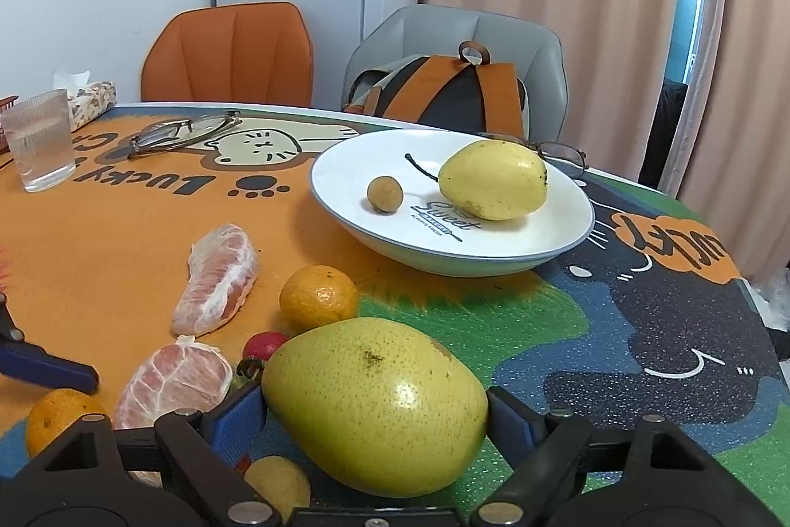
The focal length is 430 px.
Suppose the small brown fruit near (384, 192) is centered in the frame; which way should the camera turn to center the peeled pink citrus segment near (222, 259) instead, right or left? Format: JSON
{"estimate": "left"}
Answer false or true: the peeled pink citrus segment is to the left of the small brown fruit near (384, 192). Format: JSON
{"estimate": "true"}
